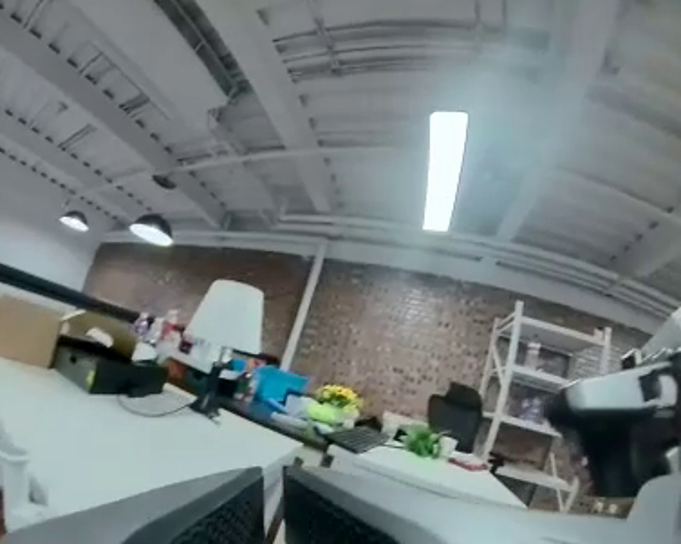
How long would a straight line from the point at (297, 445) to the point at (457, 378) be? Answer in feet. Number only.
8.8
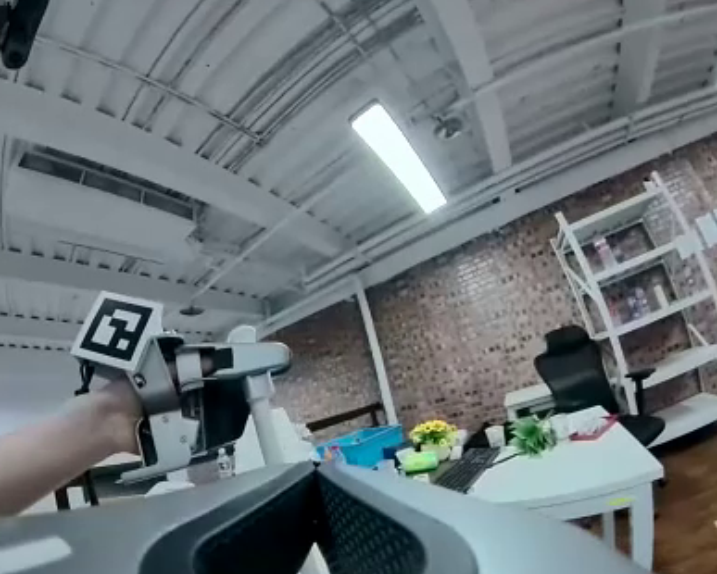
How long would a straight line from the point at (321, 380) to the point at (527, 393) be? Answer in feet. Number only.
8.3
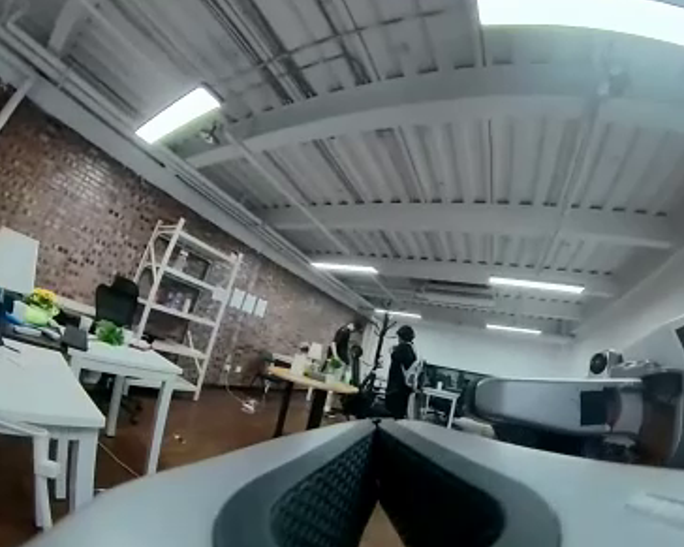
How long would a straight line from the point at (307, 62) to the point at (406, 151) be? Answer in feet. Number only.
3.9
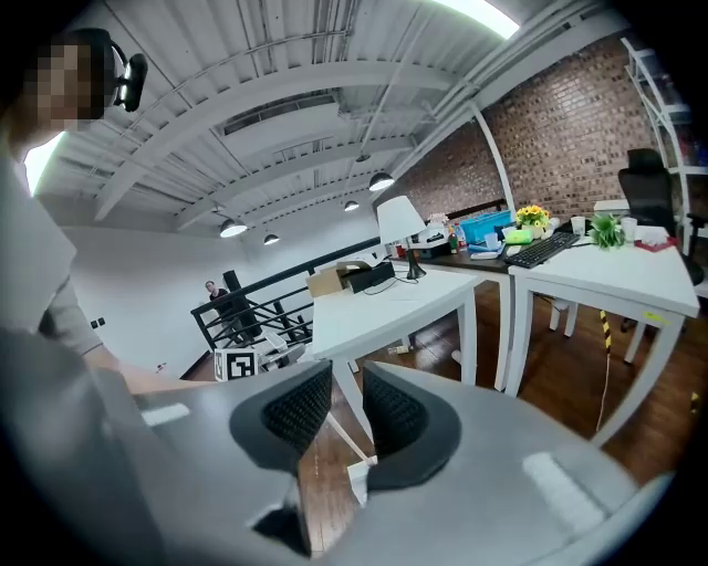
How long would a straight line from the point at (408, 247) to the point at (332, 186) be? Answer in feet. Number only.
16.0
